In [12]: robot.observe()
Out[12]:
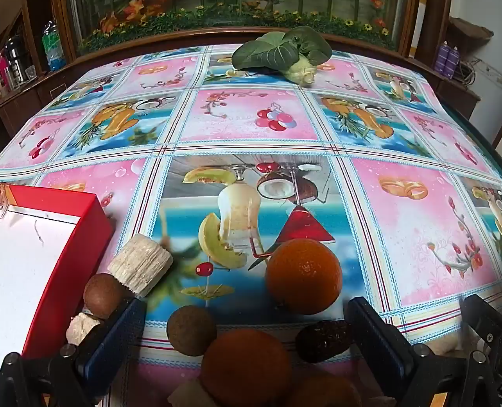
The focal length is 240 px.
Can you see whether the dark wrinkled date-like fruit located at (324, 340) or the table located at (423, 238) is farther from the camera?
The table is further.
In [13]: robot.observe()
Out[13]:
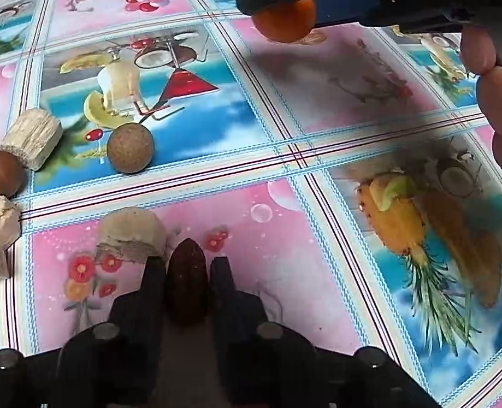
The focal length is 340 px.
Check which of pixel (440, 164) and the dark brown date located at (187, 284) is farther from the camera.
The farther one is pixel (440, 164).
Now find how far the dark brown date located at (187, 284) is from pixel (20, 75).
About 18.8 cm, straight-line.
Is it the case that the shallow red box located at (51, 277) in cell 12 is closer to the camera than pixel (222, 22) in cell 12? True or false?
true
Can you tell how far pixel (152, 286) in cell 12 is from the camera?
About 10.5 cm.
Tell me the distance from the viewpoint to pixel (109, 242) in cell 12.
13.0 cm or so.
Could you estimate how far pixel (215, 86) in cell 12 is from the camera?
Somewhere near 29.0 cm.
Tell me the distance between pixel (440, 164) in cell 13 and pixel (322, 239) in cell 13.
~10.1 cm
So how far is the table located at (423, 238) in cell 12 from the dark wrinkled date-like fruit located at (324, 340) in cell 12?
~11.1 cm
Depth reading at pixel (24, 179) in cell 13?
Around 13.9 cm.
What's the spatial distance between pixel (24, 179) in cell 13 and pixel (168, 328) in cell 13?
I get 10.3 cm.
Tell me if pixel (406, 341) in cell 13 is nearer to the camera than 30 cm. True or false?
true
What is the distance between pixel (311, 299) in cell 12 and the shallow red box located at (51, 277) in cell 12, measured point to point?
I'd say 11.5 cm.
